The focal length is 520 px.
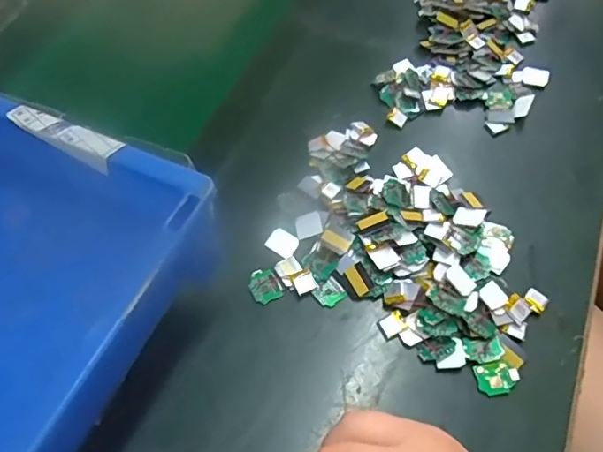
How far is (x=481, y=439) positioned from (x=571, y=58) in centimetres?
36.5

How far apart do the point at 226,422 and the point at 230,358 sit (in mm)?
41

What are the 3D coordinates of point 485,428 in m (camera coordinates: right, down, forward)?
(0.116, 0.128, 0.327)

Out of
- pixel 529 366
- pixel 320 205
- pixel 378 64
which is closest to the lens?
pixel 529 366

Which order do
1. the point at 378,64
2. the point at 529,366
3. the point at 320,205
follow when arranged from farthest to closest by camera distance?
the point at 378,64 → the point at 320,205 → the point at 529,366

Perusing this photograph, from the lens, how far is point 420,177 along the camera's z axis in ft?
1.36

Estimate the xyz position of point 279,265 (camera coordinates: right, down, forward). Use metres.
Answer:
(-0.016, 0.029, 0.380)

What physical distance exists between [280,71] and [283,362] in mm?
264

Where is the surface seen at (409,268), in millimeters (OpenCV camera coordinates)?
(77, 31, 371)

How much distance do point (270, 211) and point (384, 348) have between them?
0.14 meters

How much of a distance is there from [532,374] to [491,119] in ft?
0.72

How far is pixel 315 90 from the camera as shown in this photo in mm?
470

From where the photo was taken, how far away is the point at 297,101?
0.46 meters

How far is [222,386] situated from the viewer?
0.34 meters

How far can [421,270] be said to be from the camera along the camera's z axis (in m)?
0.37

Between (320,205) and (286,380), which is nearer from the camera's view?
(286,380)

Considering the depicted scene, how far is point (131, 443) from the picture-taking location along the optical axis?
0.32 m

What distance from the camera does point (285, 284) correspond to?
1.233 ft

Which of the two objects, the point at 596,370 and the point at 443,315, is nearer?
the point at 443,315

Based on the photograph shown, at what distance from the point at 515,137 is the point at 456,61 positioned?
0.295 ft

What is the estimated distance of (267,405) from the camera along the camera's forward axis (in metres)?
0.34

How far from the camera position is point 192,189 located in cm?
26.7
